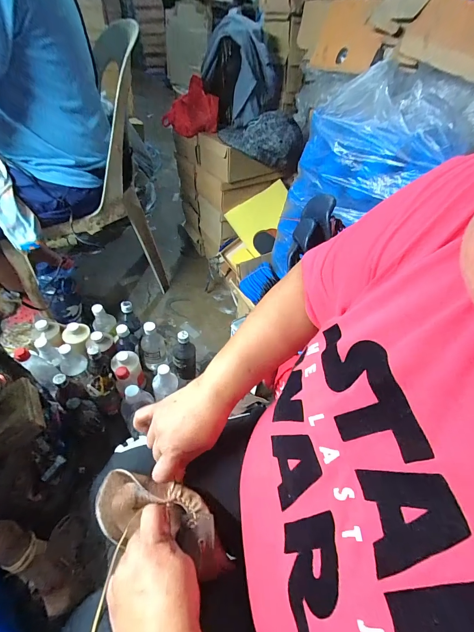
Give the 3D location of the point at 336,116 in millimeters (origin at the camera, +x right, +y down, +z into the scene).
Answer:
(229, -453, 692)

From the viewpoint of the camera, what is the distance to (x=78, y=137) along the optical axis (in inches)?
27.74

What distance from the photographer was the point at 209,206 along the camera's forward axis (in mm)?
1055

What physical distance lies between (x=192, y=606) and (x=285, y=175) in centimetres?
115.5

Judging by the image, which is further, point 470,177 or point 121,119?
point 121,119

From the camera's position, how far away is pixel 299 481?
0.220 meters

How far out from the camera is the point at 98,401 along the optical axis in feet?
2.491

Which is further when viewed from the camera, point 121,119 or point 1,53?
point 121,119

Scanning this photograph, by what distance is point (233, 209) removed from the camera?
42.17 inches

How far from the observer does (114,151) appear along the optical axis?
80.6cm

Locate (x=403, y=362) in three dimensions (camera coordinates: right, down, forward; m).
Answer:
(0.108, 0.031, 0.190)

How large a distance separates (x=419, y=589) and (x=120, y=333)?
2.672 feet

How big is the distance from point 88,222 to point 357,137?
2.289 feet

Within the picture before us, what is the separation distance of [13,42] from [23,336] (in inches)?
27.55

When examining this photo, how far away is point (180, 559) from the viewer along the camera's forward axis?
0.904ft

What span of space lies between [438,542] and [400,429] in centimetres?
5.8

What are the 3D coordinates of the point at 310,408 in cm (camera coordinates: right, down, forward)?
(5.8, 7.3, 22.9)

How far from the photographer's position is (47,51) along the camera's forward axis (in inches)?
23.26

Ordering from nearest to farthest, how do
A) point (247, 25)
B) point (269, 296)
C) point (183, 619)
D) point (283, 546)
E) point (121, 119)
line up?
point (283, 546) < point (183, 619) < point (269, 296) < point (121, 119) < point (247, 25)

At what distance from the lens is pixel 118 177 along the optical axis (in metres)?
0.859

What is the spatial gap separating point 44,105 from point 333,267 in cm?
71.8

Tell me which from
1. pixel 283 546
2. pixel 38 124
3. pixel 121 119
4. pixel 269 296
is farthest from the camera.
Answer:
pixel 121 119
